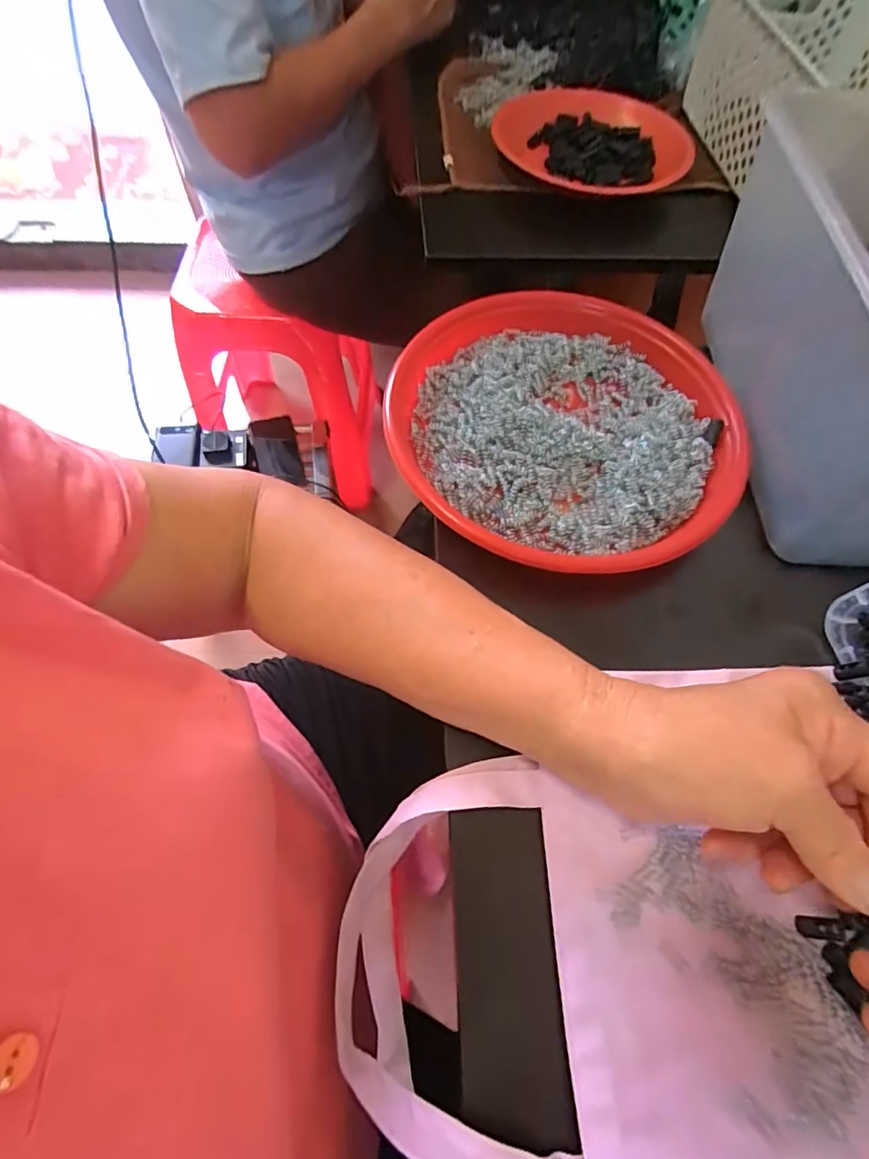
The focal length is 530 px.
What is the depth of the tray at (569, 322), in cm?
36.8
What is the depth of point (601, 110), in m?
0.527
